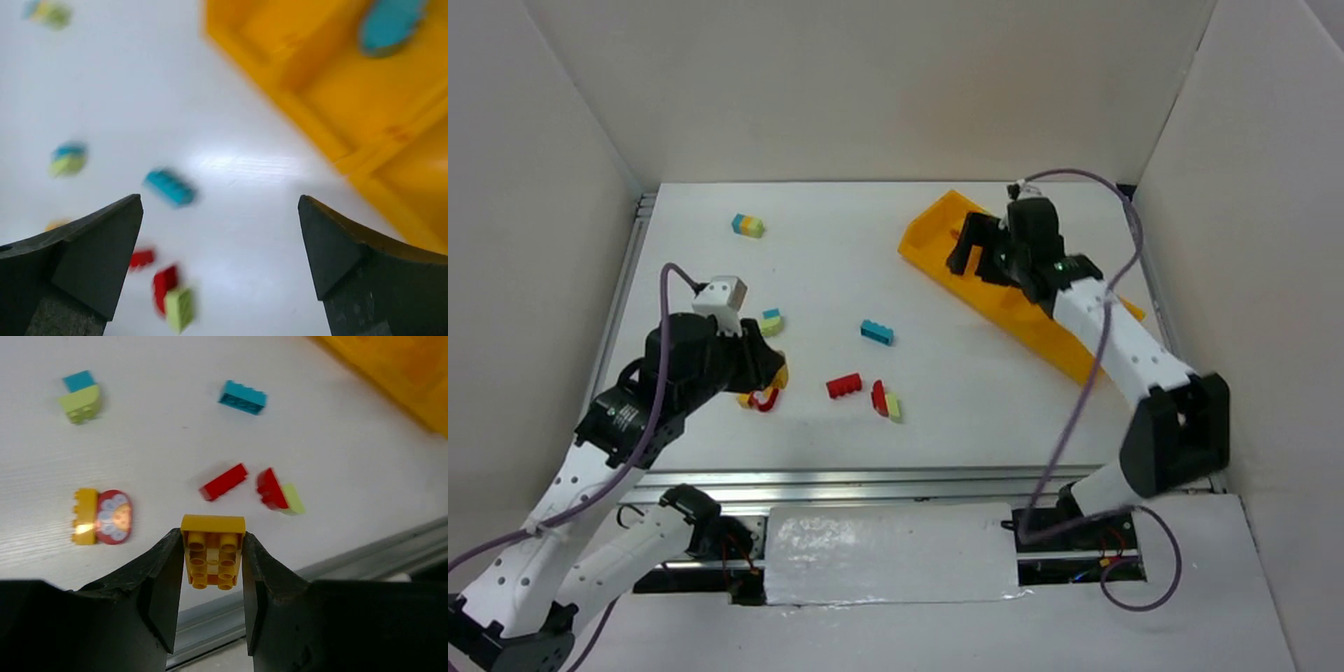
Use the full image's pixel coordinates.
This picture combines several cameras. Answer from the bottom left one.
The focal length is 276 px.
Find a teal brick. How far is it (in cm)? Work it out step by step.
Position in the image: (242, 396)
Edge pixels: (222, 390), (265, 406)
Size in the image = sqrt((265 - 222)^2 + (406 - 390)^2) = 46 px
Physical size ≈ 6.4 cm
Depth = focal length * physical size / size in the image = 276 * 6.4 / 46 = 38.4 cm
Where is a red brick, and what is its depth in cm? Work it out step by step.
Position in the image: (224, 481)
Edge pixels: (203, 496), (246, 469)
Size in the image = sqrt((246 - 203)^2 + (496 - 469)^2) = 51 px
Physical size ≈ 6.7 cm
Depth = focal length * physical size / size in the image = 276 * 6.7 / 51 = 36.3 cm
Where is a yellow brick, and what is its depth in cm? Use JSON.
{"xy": [212, 550], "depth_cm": 14.4}
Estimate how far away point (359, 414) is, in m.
0.48
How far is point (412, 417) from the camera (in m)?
0.52
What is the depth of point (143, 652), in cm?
7.5
